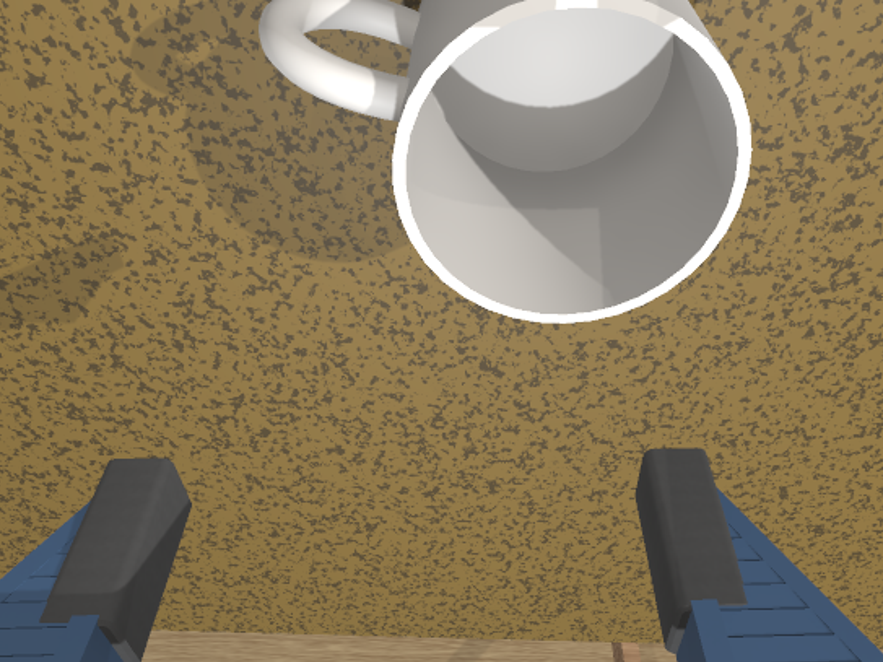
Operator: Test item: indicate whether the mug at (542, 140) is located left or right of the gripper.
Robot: right
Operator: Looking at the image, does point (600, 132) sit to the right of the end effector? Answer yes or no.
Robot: Yes.
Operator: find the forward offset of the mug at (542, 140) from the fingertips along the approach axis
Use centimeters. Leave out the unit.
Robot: 17
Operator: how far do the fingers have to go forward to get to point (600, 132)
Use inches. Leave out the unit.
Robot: 7
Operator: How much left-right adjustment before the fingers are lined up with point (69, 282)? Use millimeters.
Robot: left 148
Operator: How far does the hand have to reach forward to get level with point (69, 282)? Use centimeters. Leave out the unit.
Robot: 17
